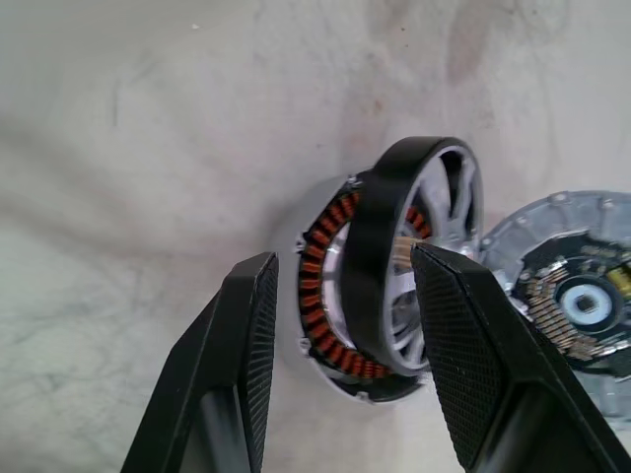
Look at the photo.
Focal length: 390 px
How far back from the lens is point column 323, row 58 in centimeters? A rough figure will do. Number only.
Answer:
18
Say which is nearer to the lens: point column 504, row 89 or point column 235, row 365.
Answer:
point column 235, row 365
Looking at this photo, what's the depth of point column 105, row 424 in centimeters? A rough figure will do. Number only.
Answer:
13
